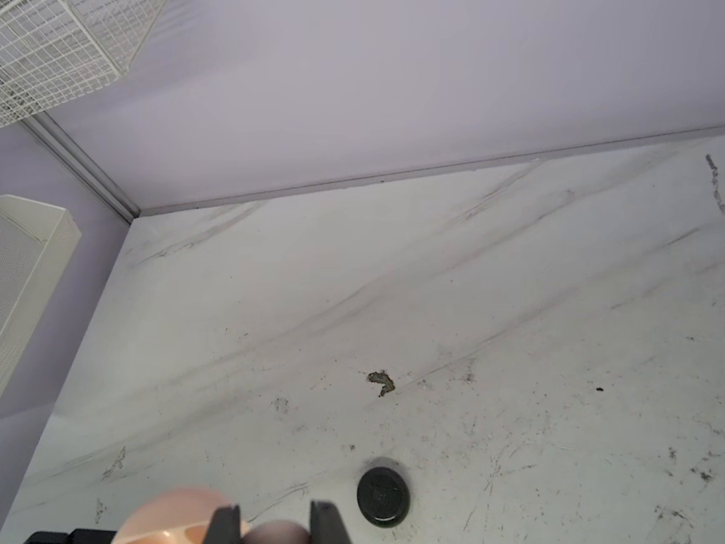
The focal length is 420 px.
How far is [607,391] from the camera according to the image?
1.403 feet

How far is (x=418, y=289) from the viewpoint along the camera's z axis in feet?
1.729

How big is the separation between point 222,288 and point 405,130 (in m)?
0.330

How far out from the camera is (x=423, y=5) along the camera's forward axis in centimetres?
45.9

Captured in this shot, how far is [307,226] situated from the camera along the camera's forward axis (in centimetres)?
62.8

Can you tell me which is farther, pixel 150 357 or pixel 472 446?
pixel 150 357

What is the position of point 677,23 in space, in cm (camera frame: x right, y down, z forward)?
(27.8, -21.2, 46.7)

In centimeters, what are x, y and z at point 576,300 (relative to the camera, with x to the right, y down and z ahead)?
(20.3, 2.7, 47.6)

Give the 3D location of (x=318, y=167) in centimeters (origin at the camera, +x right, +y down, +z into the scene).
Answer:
(-7.3, -14.9, 65.8)

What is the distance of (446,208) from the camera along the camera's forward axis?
57.6 centimetres

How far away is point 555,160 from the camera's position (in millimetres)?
568

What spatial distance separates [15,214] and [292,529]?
2.198 ft

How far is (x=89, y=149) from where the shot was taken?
68.2 centimetres

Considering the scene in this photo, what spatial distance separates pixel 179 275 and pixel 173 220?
128 millimetres

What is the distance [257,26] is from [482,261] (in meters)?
0.361

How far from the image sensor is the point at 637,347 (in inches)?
17.37

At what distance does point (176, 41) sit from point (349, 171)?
11.44 inches

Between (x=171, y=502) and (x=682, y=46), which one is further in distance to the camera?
(x=682, y=46)

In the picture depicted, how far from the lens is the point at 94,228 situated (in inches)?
28.57

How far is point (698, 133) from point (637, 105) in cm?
6.6

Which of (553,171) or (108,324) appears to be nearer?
(553,171)

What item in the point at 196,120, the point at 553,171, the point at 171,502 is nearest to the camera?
the point at 171,502

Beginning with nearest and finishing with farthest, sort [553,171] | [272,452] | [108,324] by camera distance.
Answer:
[272,452], [553,171], [108,324]
